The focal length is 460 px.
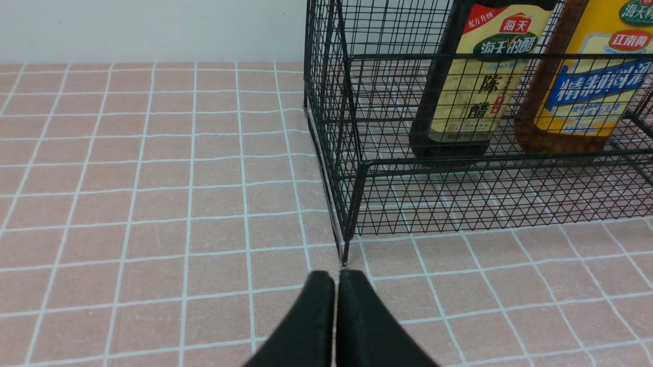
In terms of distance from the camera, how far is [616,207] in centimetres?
45.8

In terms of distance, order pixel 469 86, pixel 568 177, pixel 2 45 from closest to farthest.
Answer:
pixel 469 86
pixel 568 177
pixel 2 45

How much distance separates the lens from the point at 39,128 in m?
0.47

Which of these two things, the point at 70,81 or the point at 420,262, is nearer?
the point at 420,262

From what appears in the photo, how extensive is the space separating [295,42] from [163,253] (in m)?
0.33

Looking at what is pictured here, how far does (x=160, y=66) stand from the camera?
1.858 ft

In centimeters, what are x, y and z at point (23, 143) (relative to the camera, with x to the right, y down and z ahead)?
(-29.4, -4.4, 44.6)

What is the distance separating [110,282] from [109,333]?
0.140 ft

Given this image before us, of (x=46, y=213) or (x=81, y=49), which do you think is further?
(x=81, y=49)

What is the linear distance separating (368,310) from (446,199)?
1.203 ft

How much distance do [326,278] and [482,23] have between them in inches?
10.95

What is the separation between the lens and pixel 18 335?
0.31 meters

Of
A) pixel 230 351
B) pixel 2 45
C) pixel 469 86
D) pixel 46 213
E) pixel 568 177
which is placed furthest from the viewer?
pixel 2 45

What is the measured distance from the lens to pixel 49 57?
54.3 centimetres

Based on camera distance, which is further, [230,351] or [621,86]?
[621,86]

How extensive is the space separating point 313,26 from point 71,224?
28.4 cm

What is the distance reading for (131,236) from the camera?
1.249 ft

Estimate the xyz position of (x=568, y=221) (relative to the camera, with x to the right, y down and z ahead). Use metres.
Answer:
(0.225, 0.030, 0.435)

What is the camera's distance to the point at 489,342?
13.38 inches

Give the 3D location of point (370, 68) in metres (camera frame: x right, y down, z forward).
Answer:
(0.054, -0.158, 0.600)

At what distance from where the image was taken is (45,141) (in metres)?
0.45

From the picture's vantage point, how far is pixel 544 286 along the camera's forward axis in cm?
38.0

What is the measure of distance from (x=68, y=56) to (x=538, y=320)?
22.35 inches
